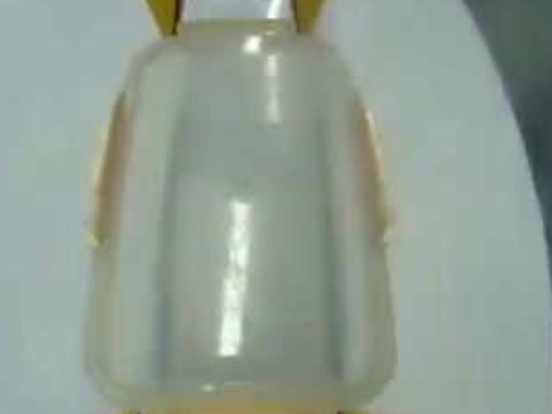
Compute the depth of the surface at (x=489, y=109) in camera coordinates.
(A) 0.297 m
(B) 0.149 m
A
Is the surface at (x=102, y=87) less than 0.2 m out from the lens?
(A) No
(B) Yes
A
